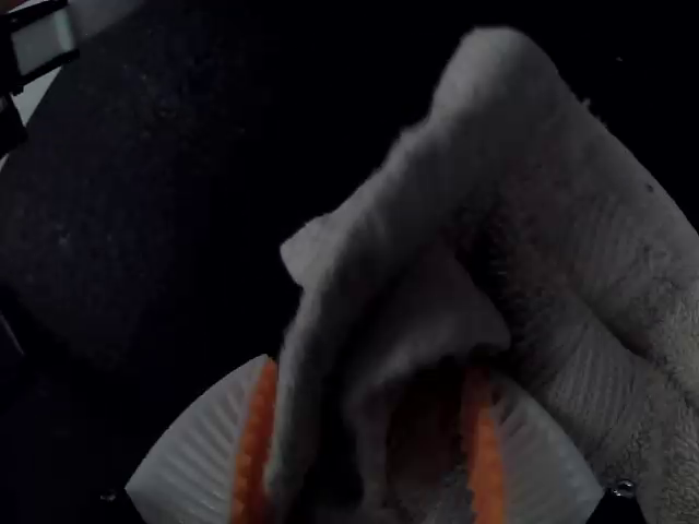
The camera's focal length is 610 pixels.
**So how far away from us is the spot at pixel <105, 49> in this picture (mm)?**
331 mm

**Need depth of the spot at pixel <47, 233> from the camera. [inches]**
12.5 in

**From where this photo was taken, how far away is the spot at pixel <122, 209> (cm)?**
28.5 cm

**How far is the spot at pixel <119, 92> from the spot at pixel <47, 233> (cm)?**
9.5 cm

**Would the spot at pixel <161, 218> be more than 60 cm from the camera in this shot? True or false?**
false

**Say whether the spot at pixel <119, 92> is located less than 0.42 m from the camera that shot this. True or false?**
true

